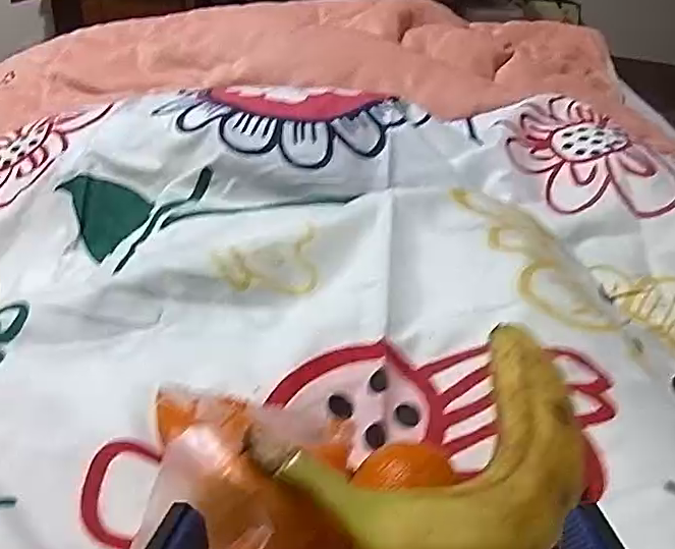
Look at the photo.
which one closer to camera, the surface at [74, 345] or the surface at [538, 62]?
surface at [74, 345]
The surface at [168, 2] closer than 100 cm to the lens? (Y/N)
N
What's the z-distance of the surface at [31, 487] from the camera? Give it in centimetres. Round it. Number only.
19
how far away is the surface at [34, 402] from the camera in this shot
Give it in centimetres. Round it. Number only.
23
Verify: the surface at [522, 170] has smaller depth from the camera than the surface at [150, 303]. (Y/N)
N
